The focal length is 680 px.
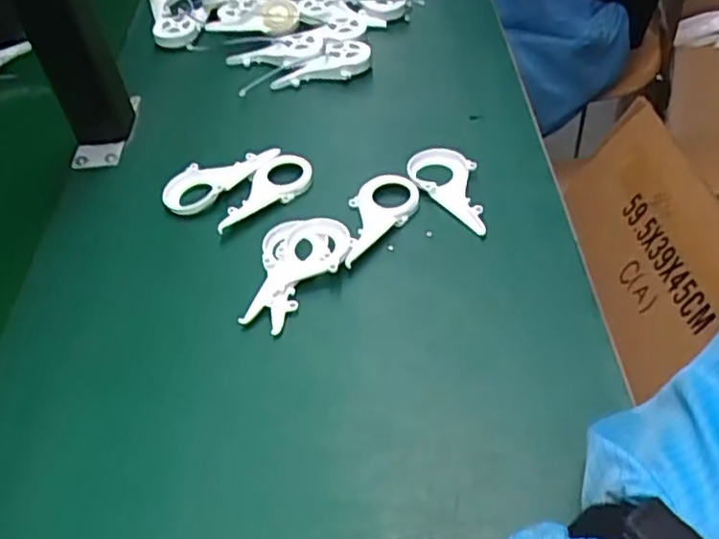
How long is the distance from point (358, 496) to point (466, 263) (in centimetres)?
18.3

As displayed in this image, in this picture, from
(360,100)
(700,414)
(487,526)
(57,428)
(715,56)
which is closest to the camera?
(700,414)

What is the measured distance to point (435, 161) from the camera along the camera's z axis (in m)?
0.519

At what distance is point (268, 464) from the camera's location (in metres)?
0.375

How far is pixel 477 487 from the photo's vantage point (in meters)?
0.352

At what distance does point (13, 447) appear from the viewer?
1.292ft

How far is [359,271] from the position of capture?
45.4 cm

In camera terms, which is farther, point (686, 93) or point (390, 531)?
point (686, 93)

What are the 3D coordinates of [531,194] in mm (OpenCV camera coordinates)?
(128, -56, 505)

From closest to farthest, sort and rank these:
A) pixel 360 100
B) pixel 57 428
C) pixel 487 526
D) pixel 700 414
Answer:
pixel 700 414 < pixel 487 526 < pixel 57 428 < pixel 360 100

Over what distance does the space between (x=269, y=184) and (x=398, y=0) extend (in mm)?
260

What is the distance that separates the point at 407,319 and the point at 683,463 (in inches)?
7.62

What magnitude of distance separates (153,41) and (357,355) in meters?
0.450

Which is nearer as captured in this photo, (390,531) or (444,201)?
(390,531)

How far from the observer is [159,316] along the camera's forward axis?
0.446 m

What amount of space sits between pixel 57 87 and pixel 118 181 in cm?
9.0

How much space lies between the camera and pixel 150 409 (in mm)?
404

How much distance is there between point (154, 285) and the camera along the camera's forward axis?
466 millimetres

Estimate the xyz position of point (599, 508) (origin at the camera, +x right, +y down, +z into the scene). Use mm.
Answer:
(100, 99, 282)

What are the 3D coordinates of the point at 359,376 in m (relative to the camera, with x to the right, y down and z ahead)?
(0.000, 0.064, 0.406)

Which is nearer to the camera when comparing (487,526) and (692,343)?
(487,526)

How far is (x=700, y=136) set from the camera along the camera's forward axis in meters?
1.104

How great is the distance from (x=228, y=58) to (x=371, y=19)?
14.2 centimetres
